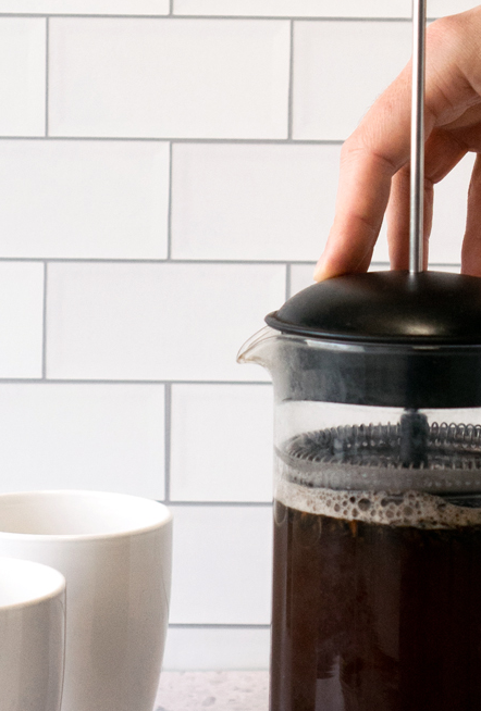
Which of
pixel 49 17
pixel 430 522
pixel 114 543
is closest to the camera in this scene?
pixel 430 522

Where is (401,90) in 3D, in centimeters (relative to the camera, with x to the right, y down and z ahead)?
(9, -15, 79)

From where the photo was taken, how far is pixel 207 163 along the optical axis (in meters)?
1.09

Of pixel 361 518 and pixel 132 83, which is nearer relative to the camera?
pixel 361 518

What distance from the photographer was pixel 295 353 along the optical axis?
68 centimetres

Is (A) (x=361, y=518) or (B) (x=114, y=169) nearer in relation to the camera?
(A) (x=361, y=518)

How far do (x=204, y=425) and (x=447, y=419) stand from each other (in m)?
0.47

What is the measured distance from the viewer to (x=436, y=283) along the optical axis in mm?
642

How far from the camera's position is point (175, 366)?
1113 millimetres

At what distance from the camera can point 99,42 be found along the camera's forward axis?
3.54 feet

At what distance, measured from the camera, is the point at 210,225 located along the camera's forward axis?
1100mm

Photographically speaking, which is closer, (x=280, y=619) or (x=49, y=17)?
(x=280, y=619)

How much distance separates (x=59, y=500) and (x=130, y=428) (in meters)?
0.24

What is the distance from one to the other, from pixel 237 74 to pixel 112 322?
22 centimetres

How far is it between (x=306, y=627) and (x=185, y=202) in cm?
49

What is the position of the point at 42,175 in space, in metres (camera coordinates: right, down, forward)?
(-0.15, -0.14, 1.09)

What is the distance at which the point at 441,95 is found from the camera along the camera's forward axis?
0.78 meters

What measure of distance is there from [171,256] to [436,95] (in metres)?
0.36

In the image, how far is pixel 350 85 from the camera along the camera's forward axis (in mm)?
1089

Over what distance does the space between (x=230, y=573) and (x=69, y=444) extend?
6.6 inches

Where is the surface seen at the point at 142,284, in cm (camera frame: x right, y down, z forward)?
(-8, -6, 110)

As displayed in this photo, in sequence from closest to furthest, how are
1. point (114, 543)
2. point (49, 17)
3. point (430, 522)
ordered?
point (430, 522) → point (114, 543) → point (49, 17)

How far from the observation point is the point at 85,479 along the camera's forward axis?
112cm
